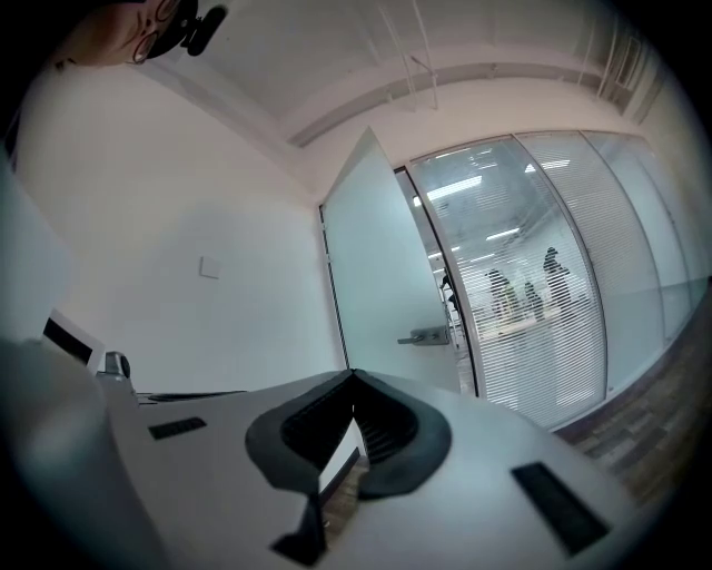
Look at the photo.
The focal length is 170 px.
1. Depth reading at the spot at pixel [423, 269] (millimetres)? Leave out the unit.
669
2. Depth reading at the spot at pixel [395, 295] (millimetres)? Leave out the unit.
817
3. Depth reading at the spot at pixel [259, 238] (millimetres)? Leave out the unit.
883
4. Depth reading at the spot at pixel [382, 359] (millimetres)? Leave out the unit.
921
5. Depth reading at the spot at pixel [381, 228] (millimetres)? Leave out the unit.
878
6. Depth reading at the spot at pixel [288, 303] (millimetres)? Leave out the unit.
968
